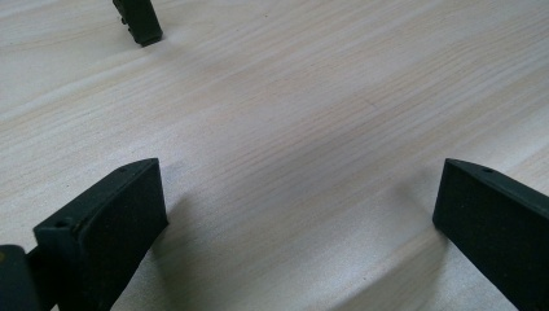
> distance camera the surface at (x=39, y=43)
Use a full sentence.
The surface at (x=39, y=43) lies at roughly 0.134m from the camera.
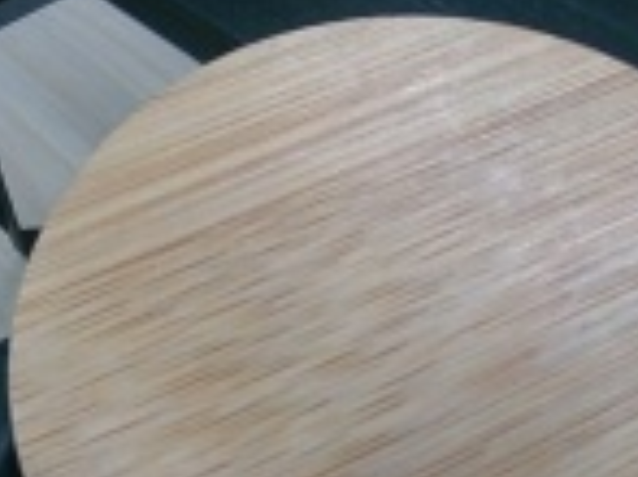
> distance camera the surface at (x=449, y=405)
Use a full sentence.
The surface at (x=449, y=405) lies at roughly 0.060m from the camera.
